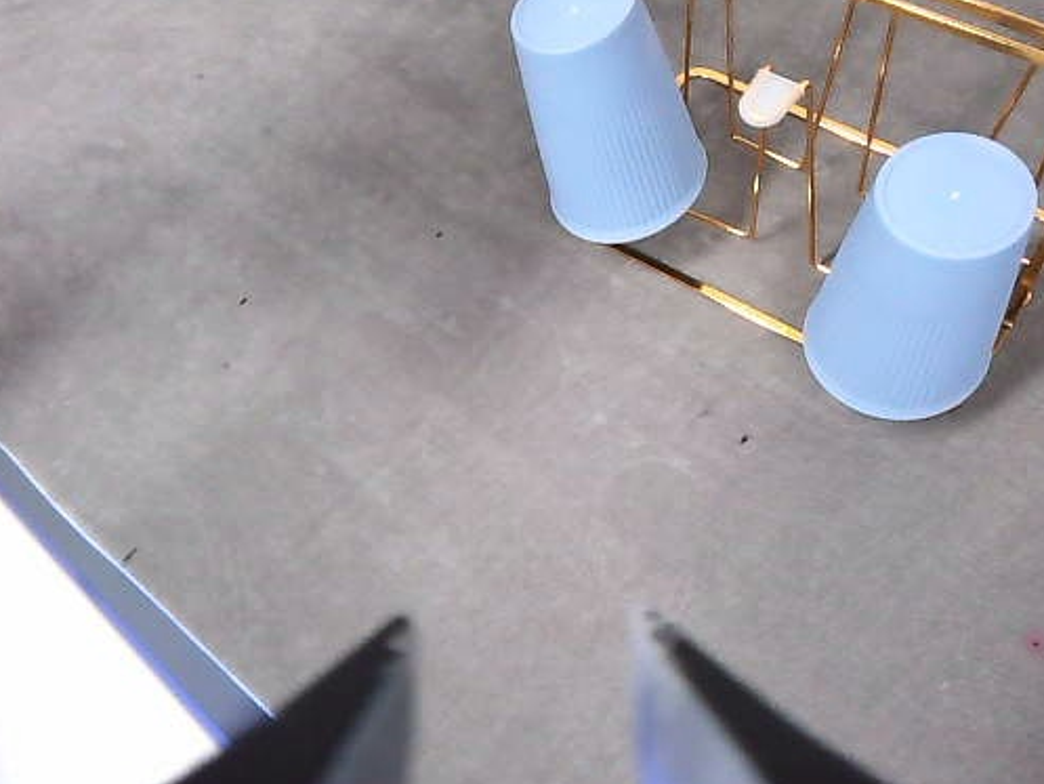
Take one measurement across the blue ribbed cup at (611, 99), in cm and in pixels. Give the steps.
Actual size ≈ 6.6 cm
Opposite edges: (534, 130), (673, 75)
Size in pixels = √((673 - 534)² + (130 - 75)²) = 149 px
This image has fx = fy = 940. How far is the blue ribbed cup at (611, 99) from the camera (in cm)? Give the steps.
Distance = focal length × actual size / size in pixels = 940 × 6.6 / 149 = 41.6 cm
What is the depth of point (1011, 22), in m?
0.34
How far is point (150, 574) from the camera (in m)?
0.50
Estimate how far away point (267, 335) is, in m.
0.54
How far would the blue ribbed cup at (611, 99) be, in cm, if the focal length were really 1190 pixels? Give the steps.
Distance = focal length × actual size / size in pixels = 1190 × 6.6 / 149 = 52.7 cm
